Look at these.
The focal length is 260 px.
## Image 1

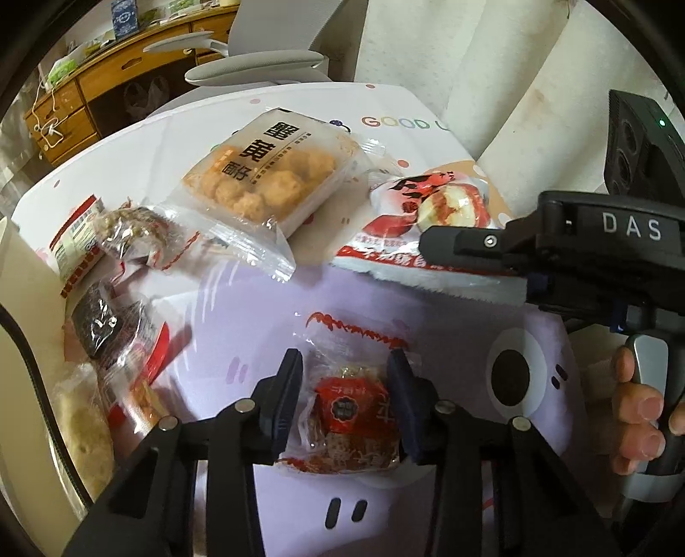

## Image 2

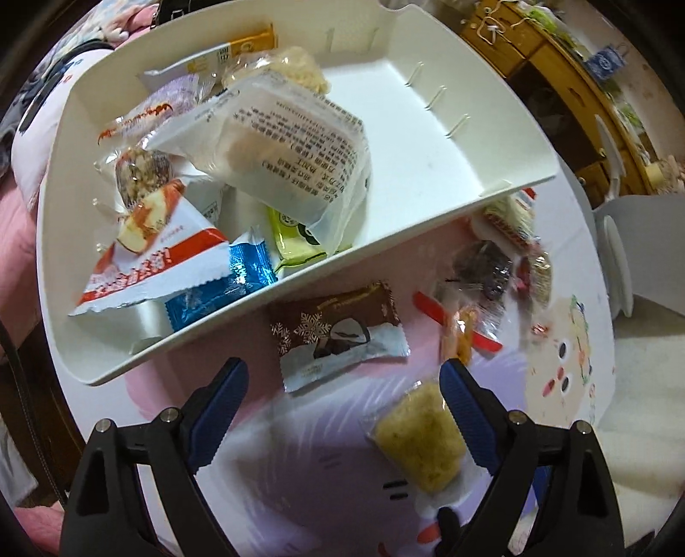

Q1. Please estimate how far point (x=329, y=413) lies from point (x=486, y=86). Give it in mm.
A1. 270mm.

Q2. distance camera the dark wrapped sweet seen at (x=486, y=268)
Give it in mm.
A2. 172mm.

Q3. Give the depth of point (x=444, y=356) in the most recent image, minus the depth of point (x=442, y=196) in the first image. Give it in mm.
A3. 53mm.

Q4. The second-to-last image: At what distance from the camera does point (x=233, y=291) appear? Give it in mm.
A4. 148mm.

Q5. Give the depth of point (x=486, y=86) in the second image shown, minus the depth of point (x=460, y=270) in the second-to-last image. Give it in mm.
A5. 28mm.

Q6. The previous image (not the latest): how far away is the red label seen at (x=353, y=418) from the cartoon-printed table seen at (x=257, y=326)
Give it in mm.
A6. 75mm.

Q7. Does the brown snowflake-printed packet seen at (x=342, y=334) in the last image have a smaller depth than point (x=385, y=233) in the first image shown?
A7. No.

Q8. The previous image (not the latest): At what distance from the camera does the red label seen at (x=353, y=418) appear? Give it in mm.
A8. 98mm.

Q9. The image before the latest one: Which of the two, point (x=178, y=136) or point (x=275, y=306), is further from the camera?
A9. Point (x=178, y=136).

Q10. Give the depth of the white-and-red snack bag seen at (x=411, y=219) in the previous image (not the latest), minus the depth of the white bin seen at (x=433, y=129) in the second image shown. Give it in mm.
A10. -67mm.

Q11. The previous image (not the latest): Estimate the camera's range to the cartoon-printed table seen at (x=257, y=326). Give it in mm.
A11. 142mm.

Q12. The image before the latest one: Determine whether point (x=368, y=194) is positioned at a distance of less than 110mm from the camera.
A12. No.

